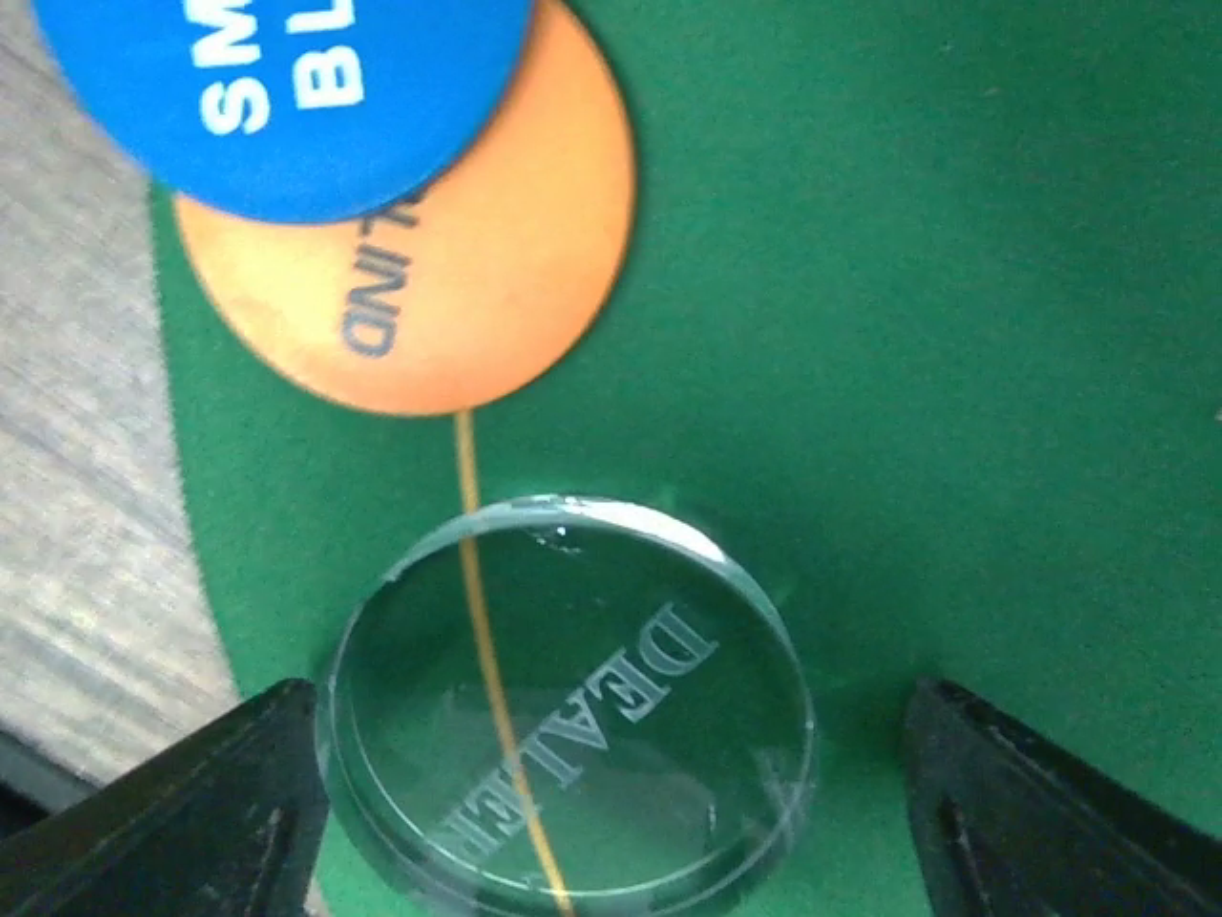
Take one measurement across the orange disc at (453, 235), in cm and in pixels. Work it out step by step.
True size ≈ 4.8 cm
Endpoints: (248, 345), (630, 141)
Apparent size = √((630 − 248)² + (345 − 141)²) = 433 px
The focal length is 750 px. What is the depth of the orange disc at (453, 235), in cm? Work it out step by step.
Depth = focal length × true size ÷ apparent size = 750 × 4.8 ÷ 433 = 8.3 cm
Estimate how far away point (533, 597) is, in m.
0.09
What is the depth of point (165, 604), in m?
0.10
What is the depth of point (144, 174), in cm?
8.4
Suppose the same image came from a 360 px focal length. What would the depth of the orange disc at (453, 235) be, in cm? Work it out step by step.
Depth = focal length × true size ÷ apparent size = 360 × 4.8 ÷ 433 = 4.0 cm
